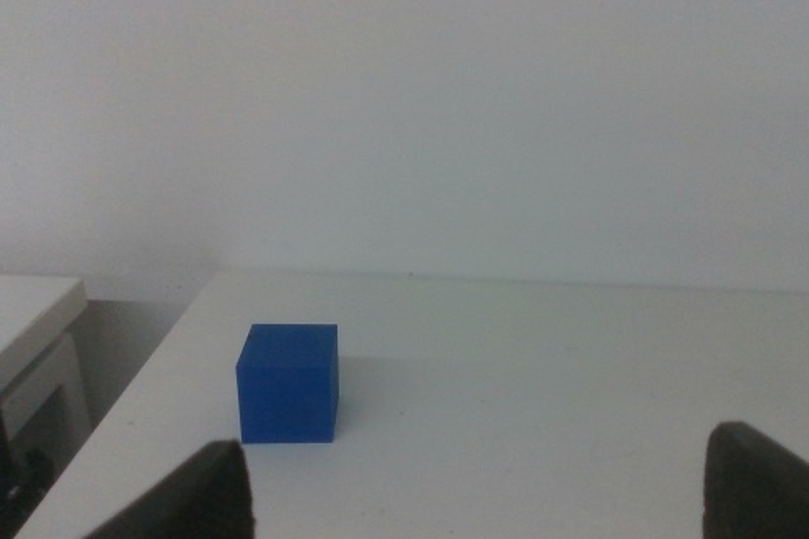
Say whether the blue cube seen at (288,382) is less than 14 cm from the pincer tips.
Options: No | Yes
No
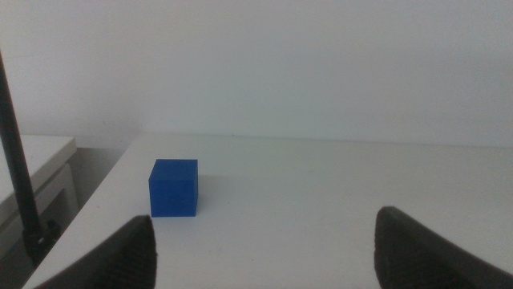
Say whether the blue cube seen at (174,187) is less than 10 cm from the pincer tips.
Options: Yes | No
No
